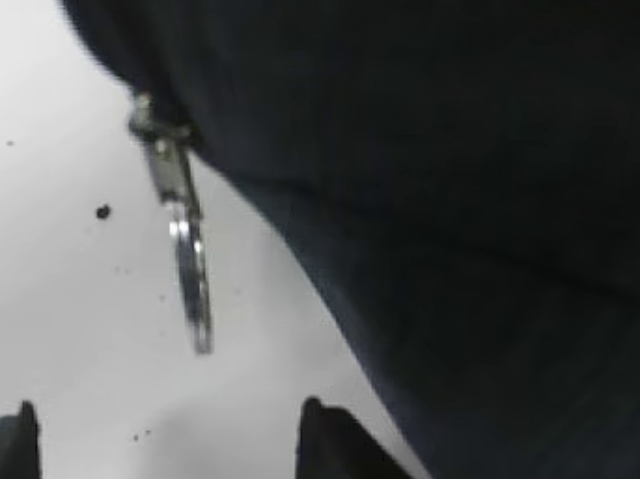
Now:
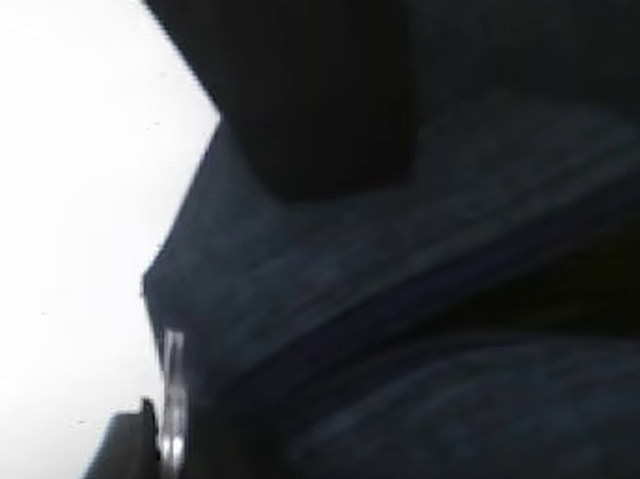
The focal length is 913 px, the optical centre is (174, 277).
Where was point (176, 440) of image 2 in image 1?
on the gripper
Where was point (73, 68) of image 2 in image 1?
out of view
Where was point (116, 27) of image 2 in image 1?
out of view
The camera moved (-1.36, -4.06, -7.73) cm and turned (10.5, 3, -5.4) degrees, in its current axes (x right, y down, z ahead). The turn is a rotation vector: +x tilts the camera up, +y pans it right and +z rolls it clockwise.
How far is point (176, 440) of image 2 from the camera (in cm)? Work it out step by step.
Same point in image 1: it moves with the camera, so can't triangulate
Estimated depth ~ 10.5 cm
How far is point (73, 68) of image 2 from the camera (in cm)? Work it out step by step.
Same point in image 1: out of view, so can't triangulate
Estimated depth ~ 34.0 cm
